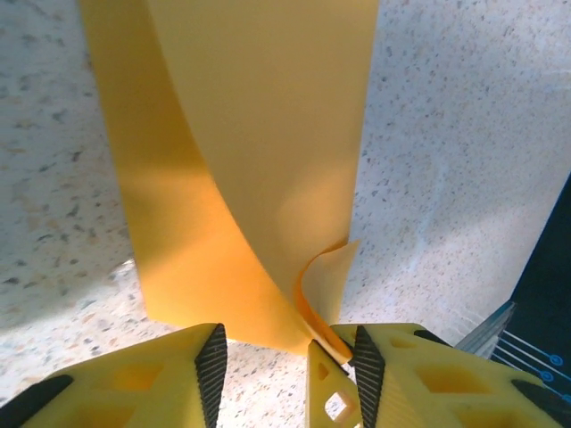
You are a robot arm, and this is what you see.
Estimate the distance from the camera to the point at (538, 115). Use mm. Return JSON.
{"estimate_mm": 299}

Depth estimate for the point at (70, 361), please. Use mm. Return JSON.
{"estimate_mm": 102}

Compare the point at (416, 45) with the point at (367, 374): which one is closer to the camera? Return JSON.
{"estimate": "point at (367, 374)"}

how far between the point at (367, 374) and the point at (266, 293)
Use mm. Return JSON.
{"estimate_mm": 72}

